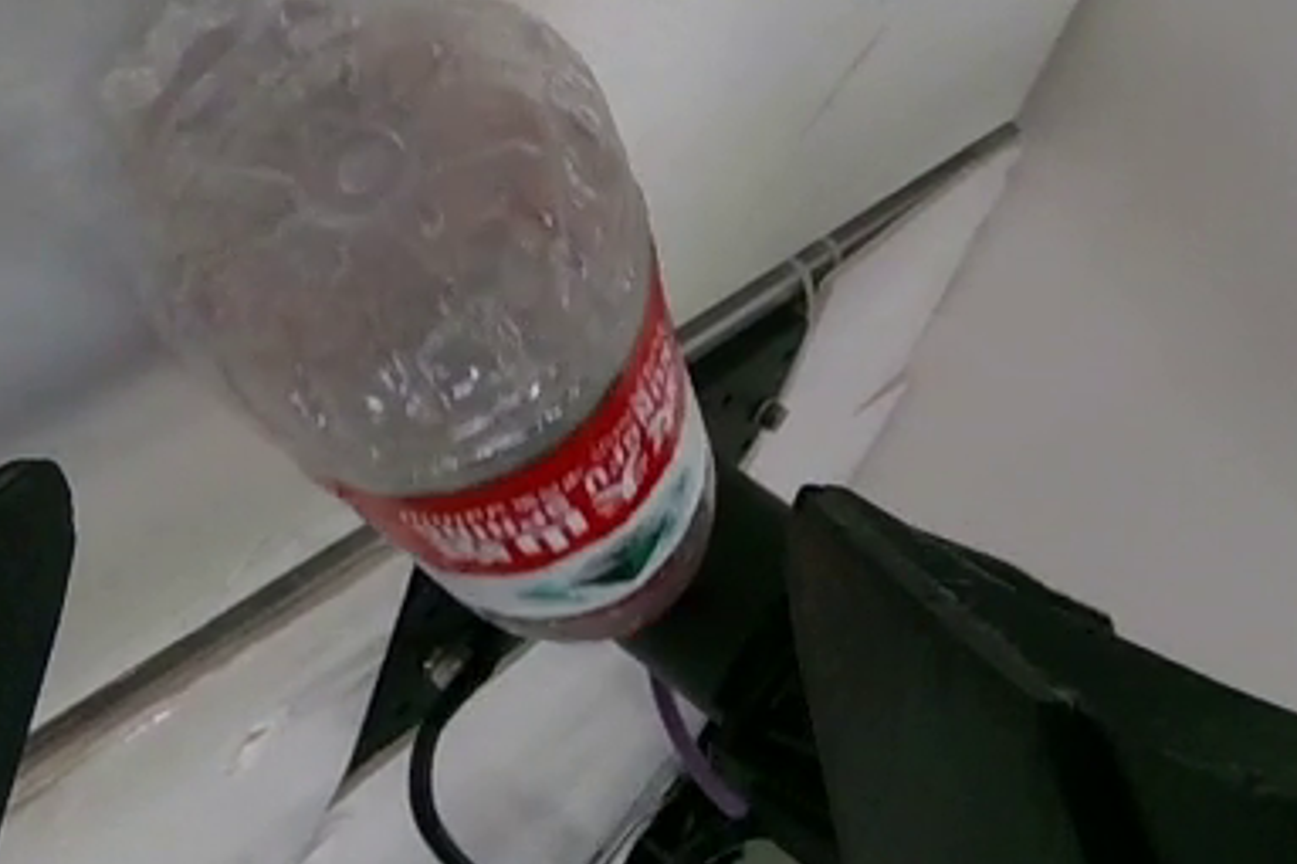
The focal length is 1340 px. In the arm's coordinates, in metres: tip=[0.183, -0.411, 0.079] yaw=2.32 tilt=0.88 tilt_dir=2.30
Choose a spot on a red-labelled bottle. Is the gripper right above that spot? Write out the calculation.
Red-labelled bottle: pixel (404, 286)
Where the gripper would land: (83, 249)
Gap right in the picture ≈ 0.017 m
Gap up in the picture ≈ 0.008 m, after correcting for the viewing angle (in raw pixels, the point is below the landing spot)
Picture right, in the arm's axes = (cos(yaw), sin(yaw)) = (cos(2.32), sin(2.32)) = (-0.681, 0.732)
Picture up, in the arm's axes = (-sin(yaw), cos(yaw)) = (-0.732, -0.681)
Move = gap right × picture right + gap up × picture up = 0.017 × (-0.681, 0.732) + 0.008 × (-0.732, -0.681) = (-0.017, 0.007) m
Target = tip + move = (0.183, -0.411) + (-0.017, 0.007) = (0.166, -0.404) m
Distance to move = √((-0.017)² + 0.007²) = 0.018 m
Lined up (within 0.02 m)? 0.018 < 0.02, so yes
